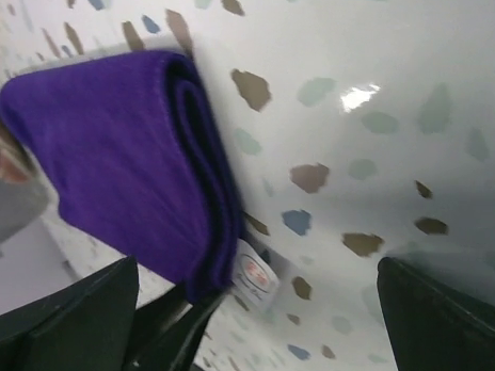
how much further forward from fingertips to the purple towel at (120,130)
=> About 93mm
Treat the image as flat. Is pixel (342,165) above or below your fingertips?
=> Above
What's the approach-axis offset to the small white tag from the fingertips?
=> About 35mm
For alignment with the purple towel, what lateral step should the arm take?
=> 73mm to the left
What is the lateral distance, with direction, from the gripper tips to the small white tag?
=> 2mm to the left
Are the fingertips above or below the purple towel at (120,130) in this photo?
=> Below
